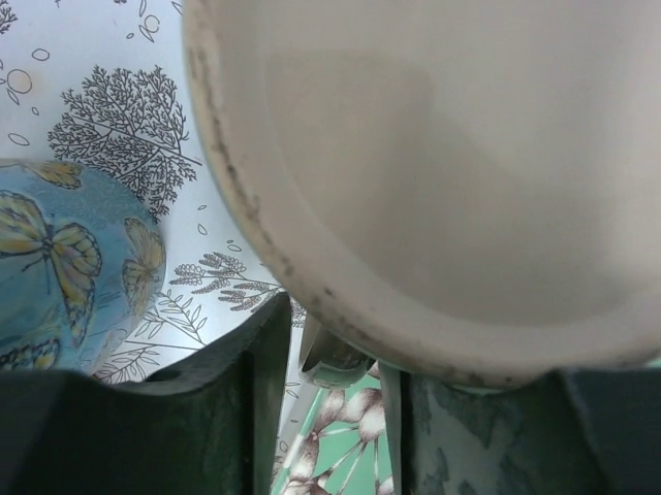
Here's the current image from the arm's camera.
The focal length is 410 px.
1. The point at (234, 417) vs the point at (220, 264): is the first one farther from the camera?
No.
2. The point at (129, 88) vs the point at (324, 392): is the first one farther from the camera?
No.
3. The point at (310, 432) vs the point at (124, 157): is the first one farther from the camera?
Yes.
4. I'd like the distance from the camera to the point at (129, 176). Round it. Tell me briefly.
The distance between the lens and the point at (129, 176) is 0.17 m.
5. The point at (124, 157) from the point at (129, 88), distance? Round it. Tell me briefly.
The real-world distance between the point at (124, 157) and the point at (129, 88) is approximately 0.03 m.
